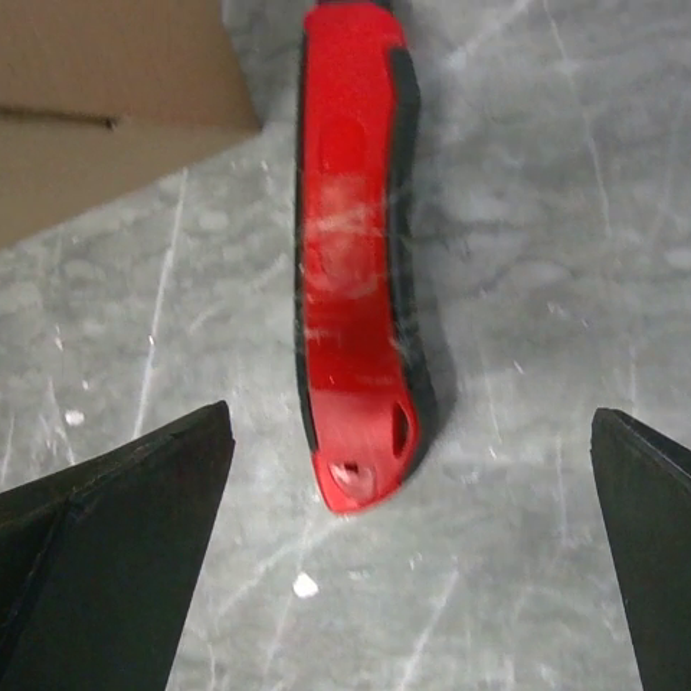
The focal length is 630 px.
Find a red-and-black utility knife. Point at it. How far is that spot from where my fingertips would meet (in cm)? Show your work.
Where the fingertips would meet: pixel (411, 421), depth ≈ 14.9 cm
Red-and-black utility knife: pixel (363, 375), depth ≈ 17.6 cm
Forward = object depth - fingertip depth = 17.6 - 14.9 = 2.7 cm
Right of the fingertips ≈ -1.5 cm
Down from the fingertips ≈ -1.0 cm
Total distance = √(forward² + right² + down²) = √(2.7² + (-1.5)² + (-1.0)²) = 3.2 cm
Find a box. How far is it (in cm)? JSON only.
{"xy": [6, 108], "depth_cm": 10.4}
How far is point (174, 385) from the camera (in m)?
0.218
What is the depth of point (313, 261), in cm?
17.2
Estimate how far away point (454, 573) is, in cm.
21.4
